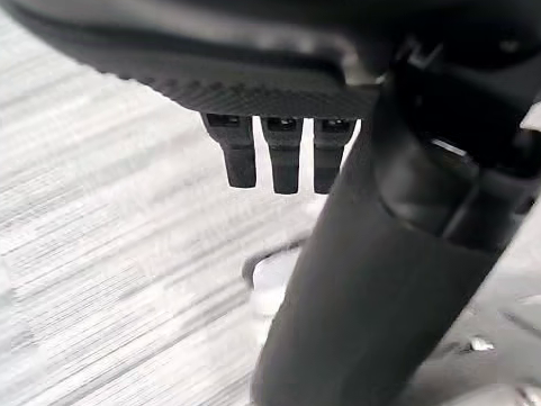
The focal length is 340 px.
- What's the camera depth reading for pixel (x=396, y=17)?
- 2 inches.
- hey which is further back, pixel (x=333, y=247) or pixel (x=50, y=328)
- Pixel (x=50, y=328).
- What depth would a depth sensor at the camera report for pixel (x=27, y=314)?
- 23 inches.
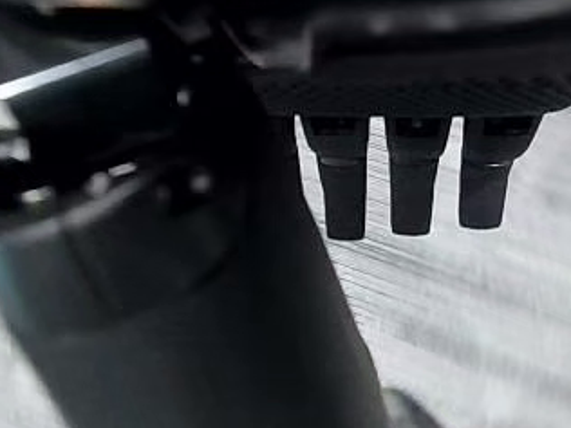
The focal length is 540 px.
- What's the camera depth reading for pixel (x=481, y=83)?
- 3 inches.
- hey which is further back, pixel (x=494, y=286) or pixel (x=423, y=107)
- Pixel (x=494, y=286).
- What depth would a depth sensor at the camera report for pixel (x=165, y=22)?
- 2 inches.
